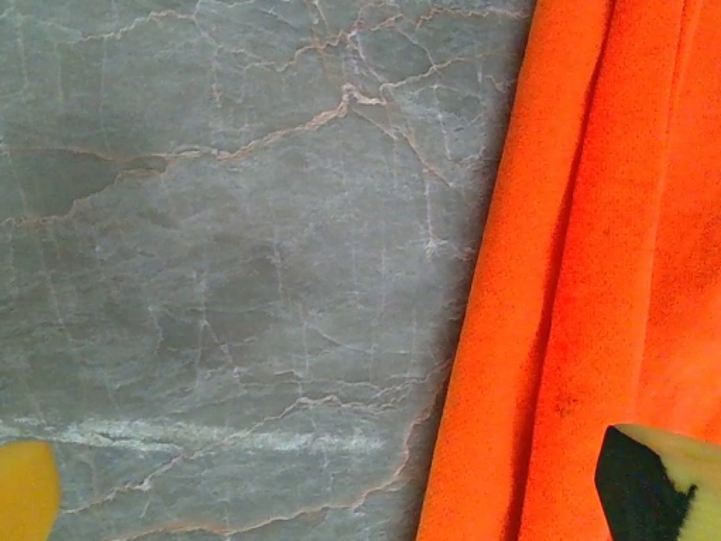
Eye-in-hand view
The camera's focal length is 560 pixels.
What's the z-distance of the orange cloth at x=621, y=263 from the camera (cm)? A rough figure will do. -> 18 cm
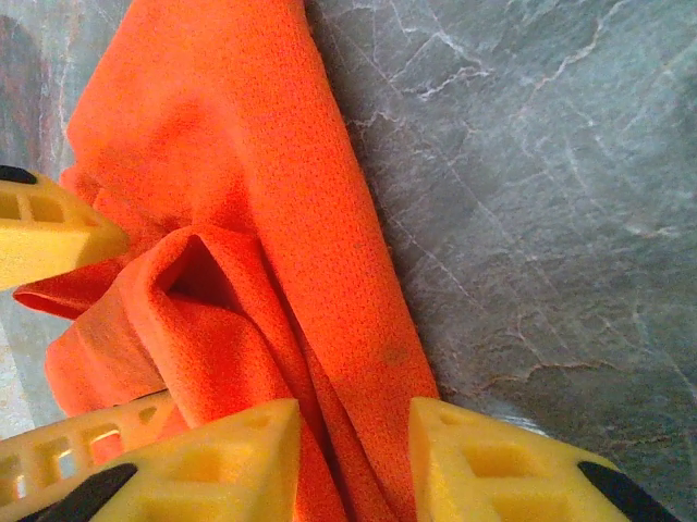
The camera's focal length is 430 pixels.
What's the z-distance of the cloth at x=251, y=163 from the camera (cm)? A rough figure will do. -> 10 cm
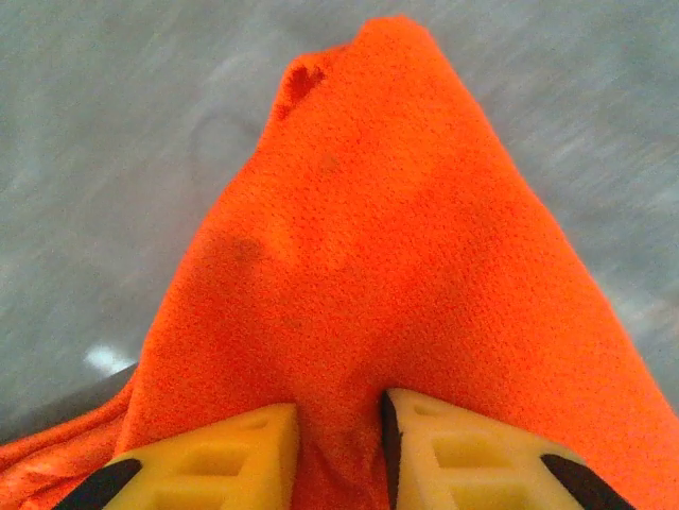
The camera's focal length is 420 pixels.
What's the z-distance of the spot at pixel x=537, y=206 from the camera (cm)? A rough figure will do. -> 9 cm
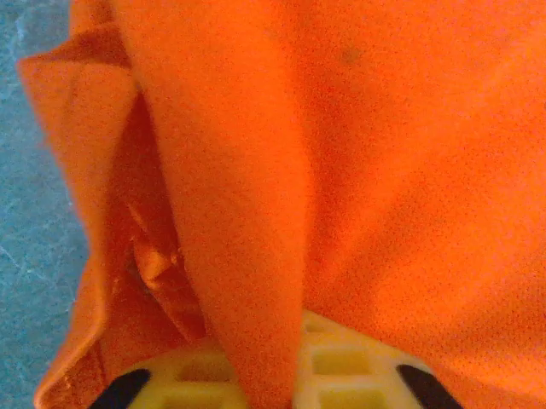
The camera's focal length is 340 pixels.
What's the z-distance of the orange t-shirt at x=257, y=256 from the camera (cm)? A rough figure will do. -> 8 cm
